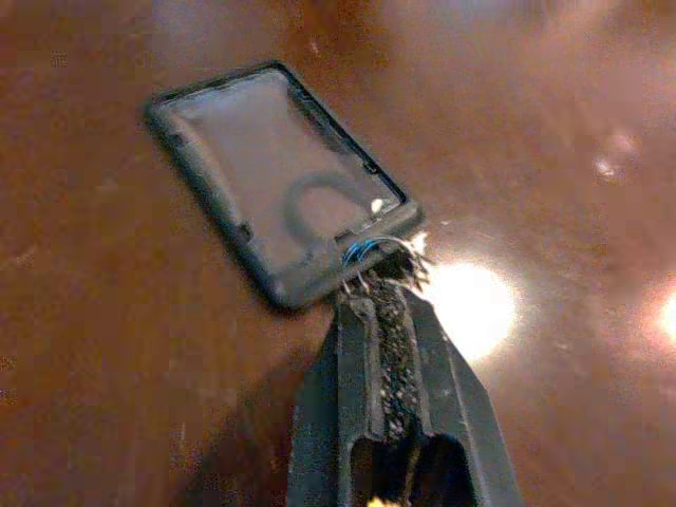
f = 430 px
- Looking at this photo, would you say the spot at pixel (563, 346) is nearer to the camera than the spot at pixel (52, 416)? Reply YES or NO.
- NO.
- How much distance separates the camera from the dark card seen at (277, 180) (inches)? Reply in plain English.
- The camera is separated from the dark card seen at (277, 180) by 5.6 in.
- Distance from camera to the spot at pixel (554, 109) minus distance to the spot at pixel (171, 327): what is it (inches)? Reply in plain English.
- With the spot at pixel (171, 327) set to zero depth, the spot at pixel (554, 109) sits at 3.3 in.
- In this image, which is closer: the spot at pixel (346, 316) or the spot at pixel (531, 300)? Reply in plain English.
- Out of the spot at pixel (346, 316) and the spot at pixel (531, 300), closest to the camera is the spot at pixel (346, 316).
- Depth of the spot at pixel (484, 108) from the viewer (inches)? Reply in plain English.
- The camera is separated from the spot at pixel (484, 108) by 7.4 in.
